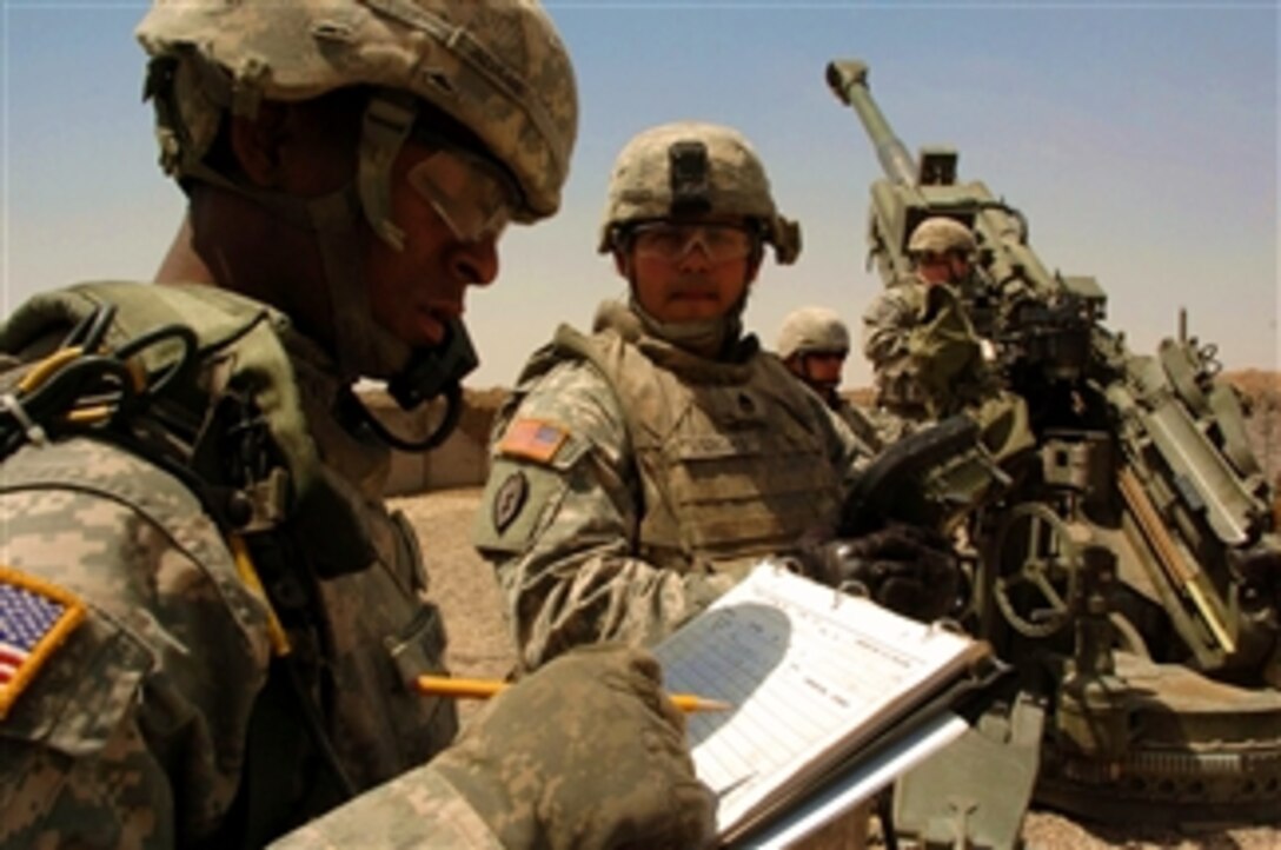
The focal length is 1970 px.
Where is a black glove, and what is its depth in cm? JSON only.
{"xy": [891, 569], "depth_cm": 244.0}
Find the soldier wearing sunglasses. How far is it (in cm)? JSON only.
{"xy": [671, 423], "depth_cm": 280.4}
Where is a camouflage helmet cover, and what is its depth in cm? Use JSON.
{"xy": [722, 184], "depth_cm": 289.1}
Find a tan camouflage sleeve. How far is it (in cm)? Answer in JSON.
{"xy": [577, 529], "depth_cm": 258.9}
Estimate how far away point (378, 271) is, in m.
1.91
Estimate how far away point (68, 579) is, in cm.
156.6
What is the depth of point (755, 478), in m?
2.86
